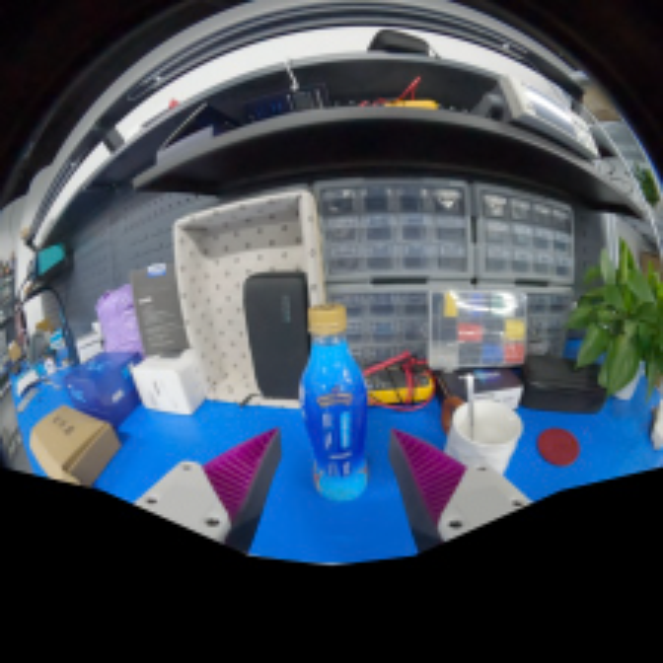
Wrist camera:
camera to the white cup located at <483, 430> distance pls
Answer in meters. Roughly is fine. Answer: 0.23m
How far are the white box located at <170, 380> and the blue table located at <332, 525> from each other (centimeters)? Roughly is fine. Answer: 38cm
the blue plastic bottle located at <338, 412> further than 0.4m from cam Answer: nope
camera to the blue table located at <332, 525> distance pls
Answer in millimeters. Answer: 227mm
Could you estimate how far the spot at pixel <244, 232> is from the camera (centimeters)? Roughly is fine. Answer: 45cm
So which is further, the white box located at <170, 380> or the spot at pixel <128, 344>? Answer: the spot at pixel <128, 344>
